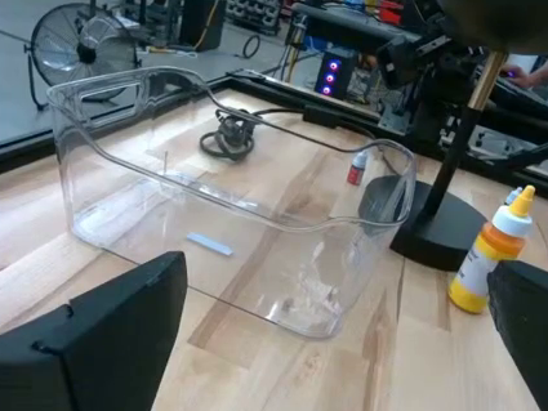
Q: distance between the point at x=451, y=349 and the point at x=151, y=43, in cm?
Best guess: 347.3 cm.
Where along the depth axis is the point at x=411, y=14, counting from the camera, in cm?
Estimated at 55.5 cm.
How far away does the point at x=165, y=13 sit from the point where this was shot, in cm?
336.1 cm from the camera.
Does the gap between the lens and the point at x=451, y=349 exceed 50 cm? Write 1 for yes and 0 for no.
0
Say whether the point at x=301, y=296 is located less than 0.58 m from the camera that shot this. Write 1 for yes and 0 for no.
1
